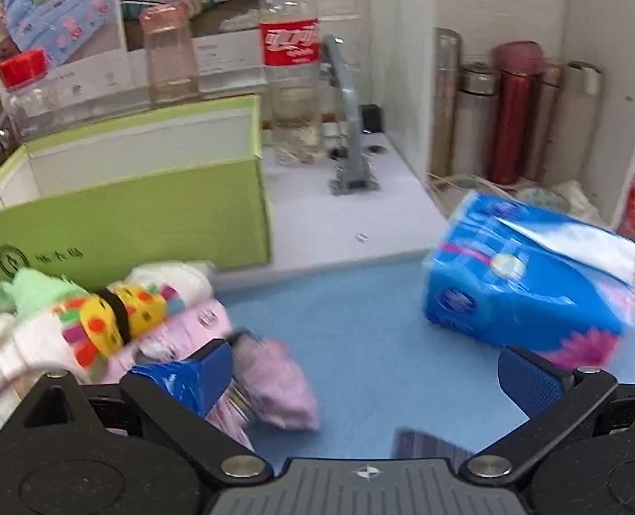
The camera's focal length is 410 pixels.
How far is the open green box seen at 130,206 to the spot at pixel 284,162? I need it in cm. 22.5
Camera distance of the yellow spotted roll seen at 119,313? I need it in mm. 232
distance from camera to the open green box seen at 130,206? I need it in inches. 10.9
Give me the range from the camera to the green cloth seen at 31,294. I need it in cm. 25.8
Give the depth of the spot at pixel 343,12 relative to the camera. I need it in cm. 48.9
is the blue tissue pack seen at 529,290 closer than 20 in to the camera yes
